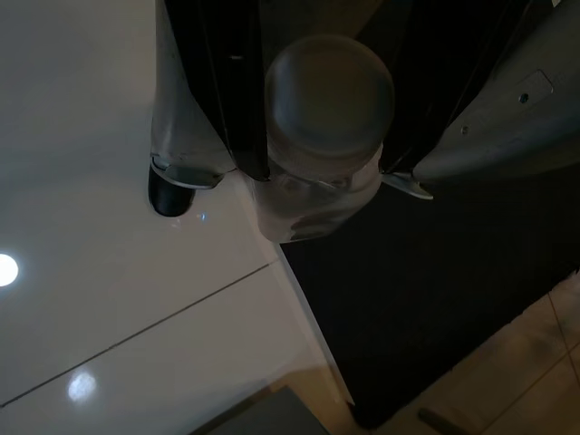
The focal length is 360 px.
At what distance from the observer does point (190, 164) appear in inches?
11.67

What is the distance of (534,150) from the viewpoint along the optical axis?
0.704 ft

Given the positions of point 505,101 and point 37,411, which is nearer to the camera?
point 505,101

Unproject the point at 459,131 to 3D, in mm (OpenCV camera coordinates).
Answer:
(126, -68, 266)

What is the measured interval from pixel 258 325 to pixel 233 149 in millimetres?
576

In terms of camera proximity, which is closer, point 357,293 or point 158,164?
point 158,164

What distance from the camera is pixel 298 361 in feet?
2.143

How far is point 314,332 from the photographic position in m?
0.659

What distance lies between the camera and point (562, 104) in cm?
18.7

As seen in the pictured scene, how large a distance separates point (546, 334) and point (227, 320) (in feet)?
2.924

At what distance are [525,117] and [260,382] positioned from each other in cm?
57.8

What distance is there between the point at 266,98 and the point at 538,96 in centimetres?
18.7

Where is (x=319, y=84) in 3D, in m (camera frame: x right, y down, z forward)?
(0.007, -0.033, 0.086)

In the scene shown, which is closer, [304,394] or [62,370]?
[62,370]

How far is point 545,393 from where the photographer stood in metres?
0.971

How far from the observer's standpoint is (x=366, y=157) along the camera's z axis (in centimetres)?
9.2

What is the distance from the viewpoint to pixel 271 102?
88 millimetres
